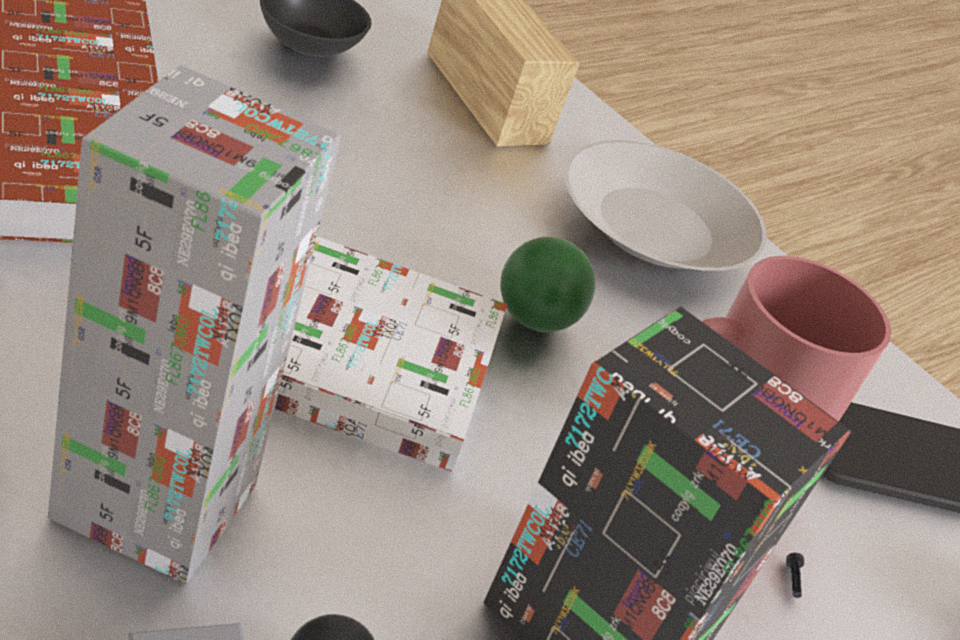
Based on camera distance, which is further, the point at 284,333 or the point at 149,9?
the point at 149,9

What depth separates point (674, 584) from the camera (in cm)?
50.3

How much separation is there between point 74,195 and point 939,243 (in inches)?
85.76

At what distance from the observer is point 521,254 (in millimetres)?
727

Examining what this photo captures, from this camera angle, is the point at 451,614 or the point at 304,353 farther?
the point at 304,353

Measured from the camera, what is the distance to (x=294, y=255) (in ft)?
1.594

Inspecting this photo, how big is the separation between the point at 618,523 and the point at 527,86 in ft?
1.439

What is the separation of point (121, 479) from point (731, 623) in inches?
11.93

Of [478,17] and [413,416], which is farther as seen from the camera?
[478,17]

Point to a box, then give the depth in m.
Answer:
(662, 492), 0.490 m

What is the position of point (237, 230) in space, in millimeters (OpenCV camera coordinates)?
(-83, -31, 430)

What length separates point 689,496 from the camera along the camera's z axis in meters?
0.482

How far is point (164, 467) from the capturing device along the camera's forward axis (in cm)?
51.1

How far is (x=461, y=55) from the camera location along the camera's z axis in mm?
931

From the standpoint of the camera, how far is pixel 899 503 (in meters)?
0.725

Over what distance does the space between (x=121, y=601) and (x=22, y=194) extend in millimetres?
252

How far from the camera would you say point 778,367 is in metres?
0.636

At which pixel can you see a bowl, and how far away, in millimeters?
(318, 24), 955 millimeters

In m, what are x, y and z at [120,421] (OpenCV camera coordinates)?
(-0.145, 0.041, 0.504)
